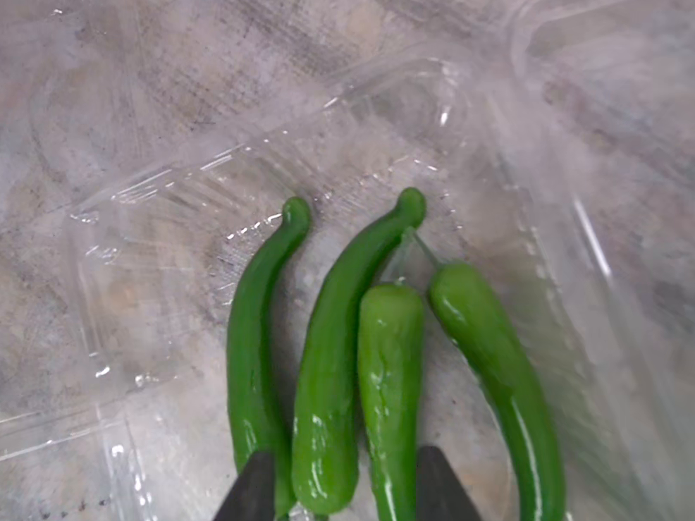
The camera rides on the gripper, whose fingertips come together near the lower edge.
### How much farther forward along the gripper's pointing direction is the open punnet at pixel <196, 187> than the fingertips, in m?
about 0.116 m

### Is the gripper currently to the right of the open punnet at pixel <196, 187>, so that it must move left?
yes

